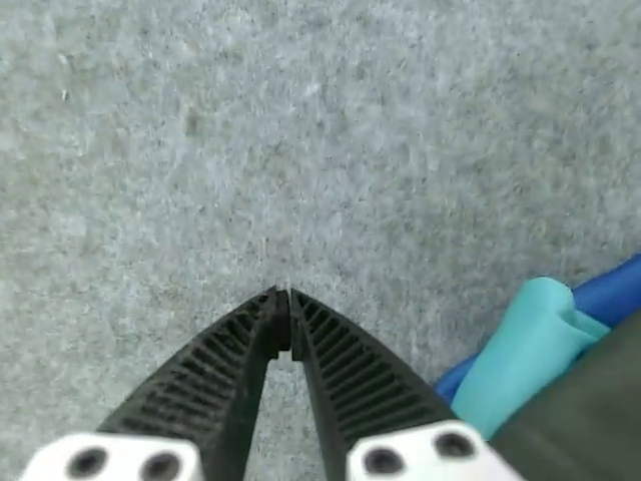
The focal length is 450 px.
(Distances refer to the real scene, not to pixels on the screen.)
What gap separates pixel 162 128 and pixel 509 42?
0.15 m

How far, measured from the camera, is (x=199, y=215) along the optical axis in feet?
0.63

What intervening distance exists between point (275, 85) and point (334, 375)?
13.6cm

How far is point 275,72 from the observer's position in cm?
19.4

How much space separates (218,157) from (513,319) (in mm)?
131

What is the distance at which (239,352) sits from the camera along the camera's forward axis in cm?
10.6

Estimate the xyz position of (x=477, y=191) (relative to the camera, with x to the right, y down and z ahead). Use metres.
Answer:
(0.070, -0.018, 0.196)

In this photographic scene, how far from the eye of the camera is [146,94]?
193 millimetres

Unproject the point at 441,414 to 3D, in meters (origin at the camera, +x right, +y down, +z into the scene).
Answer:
(0.023, 0.033, 0.085)

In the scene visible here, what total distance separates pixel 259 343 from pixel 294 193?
0.09m

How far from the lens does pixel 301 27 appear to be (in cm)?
19.5

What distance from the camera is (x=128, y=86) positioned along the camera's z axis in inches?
7.61

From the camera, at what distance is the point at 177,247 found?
193 mm

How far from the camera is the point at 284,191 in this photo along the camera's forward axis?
193mm

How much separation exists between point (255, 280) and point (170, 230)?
42 millimetres

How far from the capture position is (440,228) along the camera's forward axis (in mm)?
196

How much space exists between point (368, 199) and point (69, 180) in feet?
0.41

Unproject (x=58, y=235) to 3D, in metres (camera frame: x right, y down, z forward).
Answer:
(-0.108, 0.001, 0.192)
